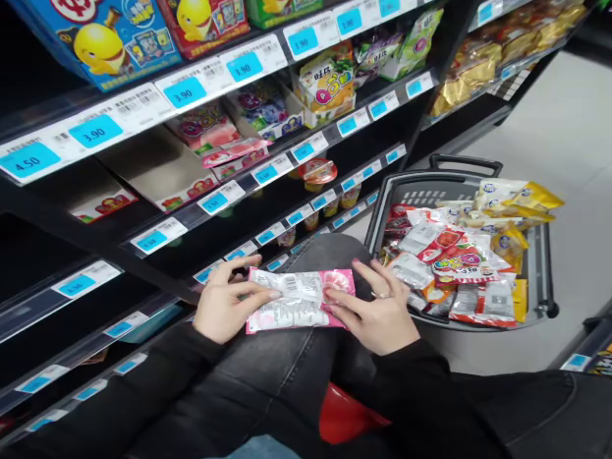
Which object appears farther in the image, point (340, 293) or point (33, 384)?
point (33, 384)

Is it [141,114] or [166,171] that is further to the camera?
[166,171]

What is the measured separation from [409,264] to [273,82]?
0.488 m

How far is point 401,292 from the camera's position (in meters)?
0.360

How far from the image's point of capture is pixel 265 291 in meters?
0.349

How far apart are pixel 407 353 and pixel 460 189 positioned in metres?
0.676

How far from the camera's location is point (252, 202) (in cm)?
76.7

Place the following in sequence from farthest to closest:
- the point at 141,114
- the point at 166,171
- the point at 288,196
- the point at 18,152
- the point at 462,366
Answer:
1. the point at 462,366
2. the point at 288,196
3. the point at 166,171
4. the point at 141,114
5. the point at 18,152

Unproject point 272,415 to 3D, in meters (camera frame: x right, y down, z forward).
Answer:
(-0.035, 0.261, 0.306)

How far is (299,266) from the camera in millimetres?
427

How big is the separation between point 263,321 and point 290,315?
0.031 m

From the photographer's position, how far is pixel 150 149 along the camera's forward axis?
1.919 feet

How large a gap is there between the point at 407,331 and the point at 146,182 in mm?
495

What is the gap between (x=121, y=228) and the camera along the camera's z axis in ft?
1.723

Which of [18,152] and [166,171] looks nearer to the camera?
[18,152]

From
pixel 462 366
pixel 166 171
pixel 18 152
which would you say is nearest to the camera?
pixel 18 152

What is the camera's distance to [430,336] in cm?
90.7

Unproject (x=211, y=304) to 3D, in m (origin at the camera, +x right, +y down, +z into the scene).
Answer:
(-0.101, 0.105, 0.324)

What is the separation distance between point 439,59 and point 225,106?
475mm

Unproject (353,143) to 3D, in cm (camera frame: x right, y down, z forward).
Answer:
(12.6, -29.6, 87.9)

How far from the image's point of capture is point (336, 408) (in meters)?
0.405

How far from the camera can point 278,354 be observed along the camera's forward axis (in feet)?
1.118

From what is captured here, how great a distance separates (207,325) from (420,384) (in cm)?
23.4
